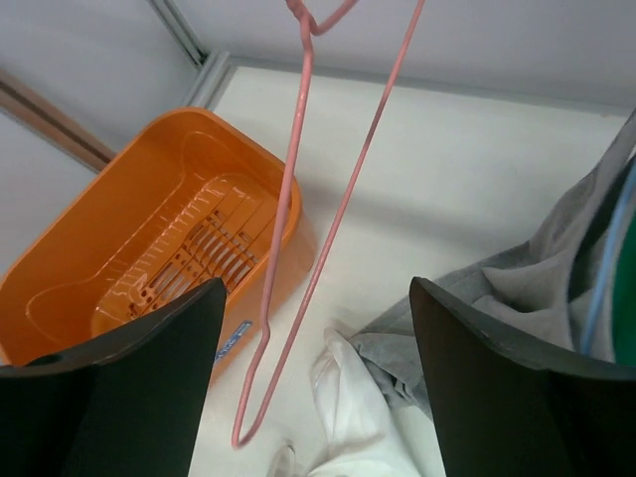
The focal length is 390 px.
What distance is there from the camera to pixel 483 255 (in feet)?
1.705

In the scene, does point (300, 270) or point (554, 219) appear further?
point (300, 270)

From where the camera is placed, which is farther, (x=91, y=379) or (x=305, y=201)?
(x=305, y=201)

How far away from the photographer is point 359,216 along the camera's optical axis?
585 millimetres

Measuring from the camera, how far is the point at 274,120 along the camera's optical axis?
0.692 metres

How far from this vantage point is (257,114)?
0.708 m

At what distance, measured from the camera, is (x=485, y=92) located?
0.611m

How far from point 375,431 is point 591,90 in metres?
0.553

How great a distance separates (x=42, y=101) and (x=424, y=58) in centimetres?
53.7

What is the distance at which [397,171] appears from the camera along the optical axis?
59.7cm

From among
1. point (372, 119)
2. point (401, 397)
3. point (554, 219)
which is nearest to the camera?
point (554, 219)

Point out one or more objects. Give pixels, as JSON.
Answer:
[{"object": "hanger", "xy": [294, 149]}]

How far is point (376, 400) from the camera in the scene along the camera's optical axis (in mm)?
449

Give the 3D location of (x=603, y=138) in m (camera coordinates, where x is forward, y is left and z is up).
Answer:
(0.537, -0.398, 0.147)

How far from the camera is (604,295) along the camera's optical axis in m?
0.209

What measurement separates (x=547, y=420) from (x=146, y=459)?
3.18 inches

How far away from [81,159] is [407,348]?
0.503 meters

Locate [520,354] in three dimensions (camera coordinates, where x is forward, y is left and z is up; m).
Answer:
(0.077, -0.040, -0.022)
